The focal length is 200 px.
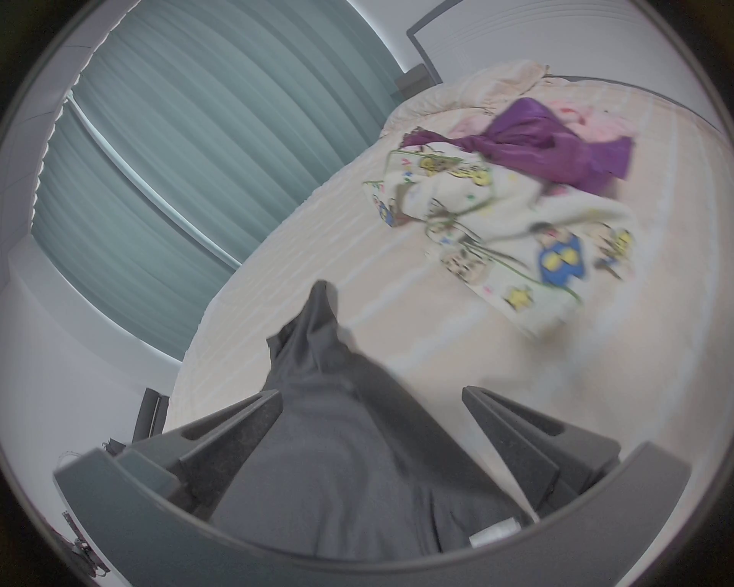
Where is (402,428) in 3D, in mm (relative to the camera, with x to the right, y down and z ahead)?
(23, 84, 109)

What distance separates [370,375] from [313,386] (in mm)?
78

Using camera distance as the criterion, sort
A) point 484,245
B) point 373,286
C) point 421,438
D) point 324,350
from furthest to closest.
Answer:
point 373,286 → point 324,350 → point 484,245 → point 421,438

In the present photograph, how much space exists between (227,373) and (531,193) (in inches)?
21.62

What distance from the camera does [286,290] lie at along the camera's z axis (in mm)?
389

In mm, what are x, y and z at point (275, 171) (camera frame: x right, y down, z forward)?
(-587, -787, 1077)

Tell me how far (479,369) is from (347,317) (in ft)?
0.50

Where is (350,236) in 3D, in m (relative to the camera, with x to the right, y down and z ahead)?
(-0.029, -0.105, 0.354)

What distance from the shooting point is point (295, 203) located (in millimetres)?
1246

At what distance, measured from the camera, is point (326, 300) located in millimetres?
250

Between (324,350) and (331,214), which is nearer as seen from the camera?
(324,350)

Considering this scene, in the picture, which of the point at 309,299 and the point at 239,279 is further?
the point at 239,279

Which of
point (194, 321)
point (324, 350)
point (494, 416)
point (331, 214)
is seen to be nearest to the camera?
point (494, 416)

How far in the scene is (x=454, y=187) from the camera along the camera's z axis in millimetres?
152

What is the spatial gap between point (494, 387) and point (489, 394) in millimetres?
45

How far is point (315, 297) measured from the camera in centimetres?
25.0

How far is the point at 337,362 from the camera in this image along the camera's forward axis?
174mm

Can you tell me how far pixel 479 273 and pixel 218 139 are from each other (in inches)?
60.03

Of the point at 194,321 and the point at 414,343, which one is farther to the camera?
the point at 194,321

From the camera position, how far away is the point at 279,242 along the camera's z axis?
70.9cm

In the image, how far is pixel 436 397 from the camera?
0.13m

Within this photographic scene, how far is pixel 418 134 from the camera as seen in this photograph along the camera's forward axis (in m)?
0.23

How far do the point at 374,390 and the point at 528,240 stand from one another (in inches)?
6.36
